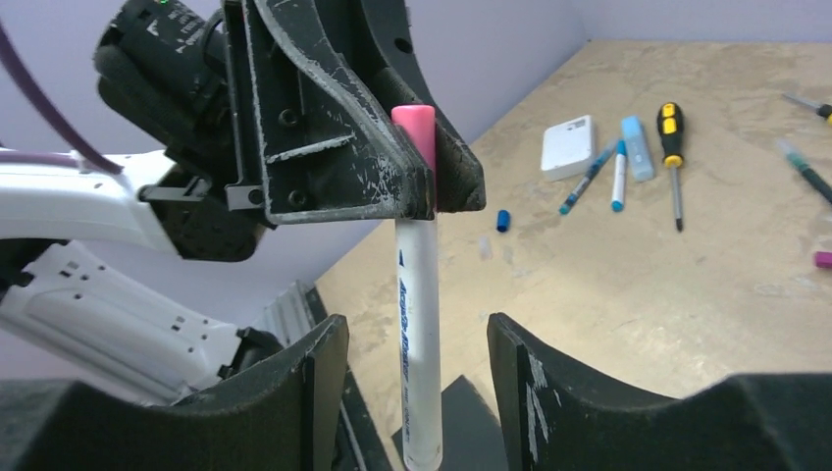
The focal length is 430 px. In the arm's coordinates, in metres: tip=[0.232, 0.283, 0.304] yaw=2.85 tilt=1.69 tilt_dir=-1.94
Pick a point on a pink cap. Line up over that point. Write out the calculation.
Pink cap: at (414, 127)
Spot straight below the gripper: below the picture
Offset right in the picture ≈ 0.032 m
Offset up in the picture ≈ 0.015 m
Picture right, in the arm's axes = (cos(yaw), sin(yaw)) = (cos(2.85), sin(2.85)) = (-0.958, 0.287)
Picture up, in the arm's axes = (-sin(yaw), cos(yaw)) = (-0.287, -0.958)
Move = offset right × picture right + offset up × picture up = 0.032 × (-0.958, 0.287) + 0.015 × (-0.287, -0.958) = (-0.035, -0.005) m
Target = tip + move = (0.232, 0.283) + (-0.035, -0.005) = (0.197, 0.278) m
Distance to move = √((-0.035)² + (-0.005)²) = 0.035 m
Lined up before the move (within 0.02 m)? 0.035 ≥ 0.02, so no
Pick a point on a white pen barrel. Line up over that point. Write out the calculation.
White pen barrel: at (418, 314)
Spot straight below the gripper: below the picture
Offset right in the picture ≈ 0.012 m
Offset up in the picture ≈ -0.018 m, after correcting for the viewing angle (in raw pixels, the point is above the landing spot)
Picture right, in the arm's axes = (cos(yaw), sin(yaw)) = (cos(2.85), sin(2.85)) = (-0.958, 0.287)
Picture up, in the arm's axes = (-sin(yaw), cos(yaw)) = (-0.287, -0.958)
Move = offset right × picture right + offset up × picture up = 0.012 × (-0.958, 0.287) + (-0.018) × (-0.287, -0.958) = (-0.006, 0.021) m
Target = tip + move = (0.232, 0.283) + (-0.006, 0.021) = (0.226, 0.304) m
Distance to move = √((-0.006)² + 0.021²) = 0.022 m
Lined up before the move (within 0.02 m)? 0.022 ≥ 0.02, so no
